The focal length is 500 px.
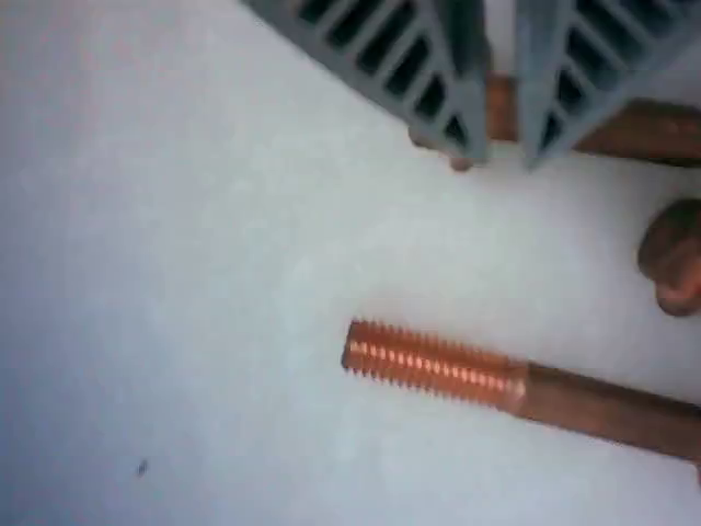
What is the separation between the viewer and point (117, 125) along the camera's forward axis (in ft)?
0.630

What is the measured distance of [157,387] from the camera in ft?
0.556

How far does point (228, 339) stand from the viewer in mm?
173

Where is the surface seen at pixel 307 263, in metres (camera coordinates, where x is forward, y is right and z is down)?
(0.178, -0.011, 0.002)

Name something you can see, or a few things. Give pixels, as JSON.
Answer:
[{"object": "bolt", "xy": [642, 127]}]

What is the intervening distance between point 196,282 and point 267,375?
0.042m

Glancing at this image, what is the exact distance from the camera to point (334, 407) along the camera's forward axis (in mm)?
166

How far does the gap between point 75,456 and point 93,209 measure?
85 mm

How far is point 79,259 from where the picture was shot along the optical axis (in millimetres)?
180

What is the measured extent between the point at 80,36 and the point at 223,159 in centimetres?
8.0

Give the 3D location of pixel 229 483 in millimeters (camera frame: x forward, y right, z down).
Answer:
(162, -35, 73)

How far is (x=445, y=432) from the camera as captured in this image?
0.536 feet

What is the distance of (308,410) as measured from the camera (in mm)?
167

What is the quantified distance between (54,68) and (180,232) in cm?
8.7

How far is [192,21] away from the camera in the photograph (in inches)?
7.89
